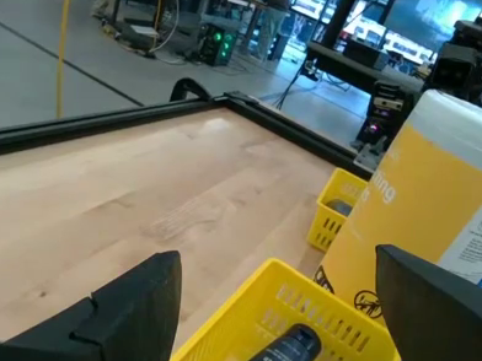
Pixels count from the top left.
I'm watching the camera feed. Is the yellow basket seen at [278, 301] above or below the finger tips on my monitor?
below
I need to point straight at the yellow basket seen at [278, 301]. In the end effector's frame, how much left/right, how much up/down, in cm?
right by 2.0 / down by 13.5
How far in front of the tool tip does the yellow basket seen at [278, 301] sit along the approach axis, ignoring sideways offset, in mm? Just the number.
169
